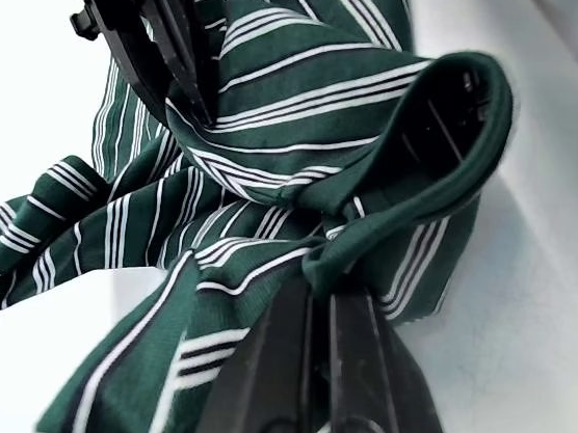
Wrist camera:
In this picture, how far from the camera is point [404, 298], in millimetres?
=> 91mm
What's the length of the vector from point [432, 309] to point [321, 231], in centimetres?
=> 5.4cm
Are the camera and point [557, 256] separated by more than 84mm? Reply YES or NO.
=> YES
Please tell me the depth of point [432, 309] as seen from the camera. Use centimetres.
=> 11.6cm
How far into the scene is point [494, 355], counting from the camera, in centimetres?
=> 11.4cm
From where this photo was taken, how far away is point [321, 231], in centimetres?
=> 11.3cm
